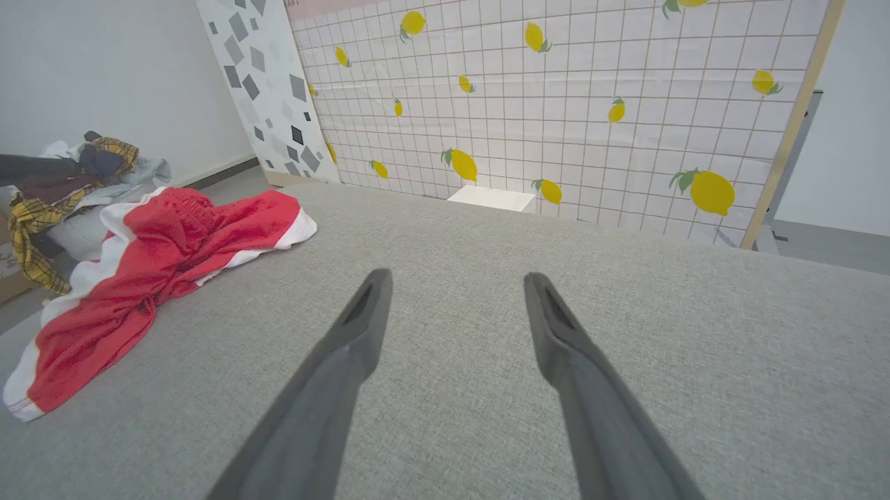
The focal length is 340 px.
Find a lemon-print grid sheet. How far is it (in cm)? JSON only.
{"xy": [508, 96], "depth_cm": 80.6}
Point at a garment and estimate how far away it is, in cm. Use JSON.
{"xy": [181, 238], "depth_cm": 31.4}
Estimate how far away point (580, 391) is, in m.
0.070
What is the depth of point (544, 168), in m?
0.850
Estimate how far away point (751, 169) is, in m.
0.622
